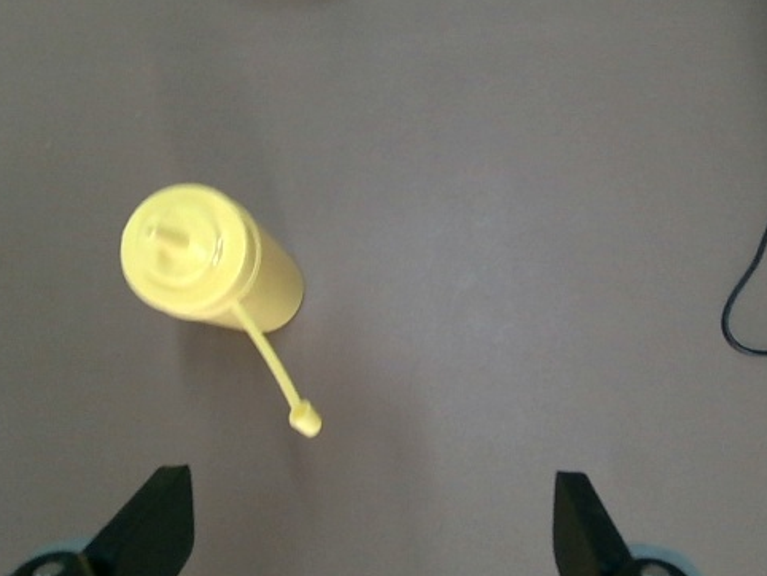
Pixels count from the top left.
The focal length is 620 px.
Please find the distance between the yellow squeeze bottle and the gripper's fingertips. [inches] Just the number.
6.4
